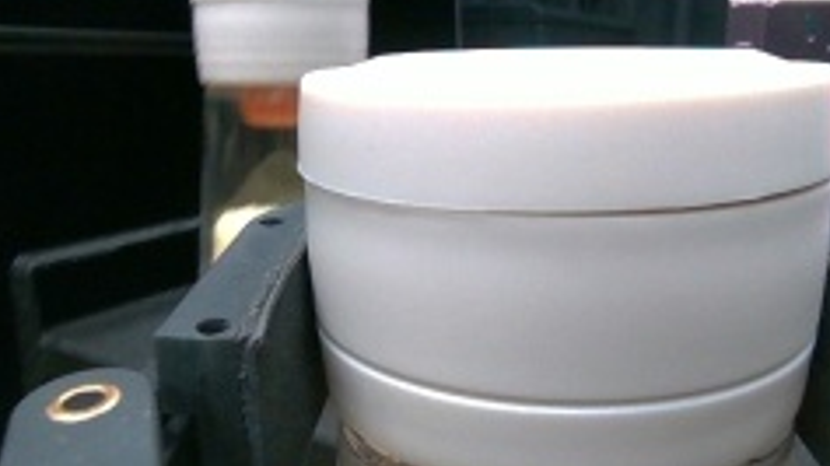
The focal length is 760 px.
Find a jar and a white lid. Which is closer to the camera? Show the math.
Jar: at (583, 366), depth ~ 6.7 cm
White lid: at (278, 12), depth ~ 23.7 cm
Compare the depths: 6.7 < 23.7
Answer: jar
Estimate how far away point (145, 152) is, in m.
1.291
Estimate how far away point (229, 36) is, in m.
0.236
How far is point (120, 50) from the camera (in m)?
1.215
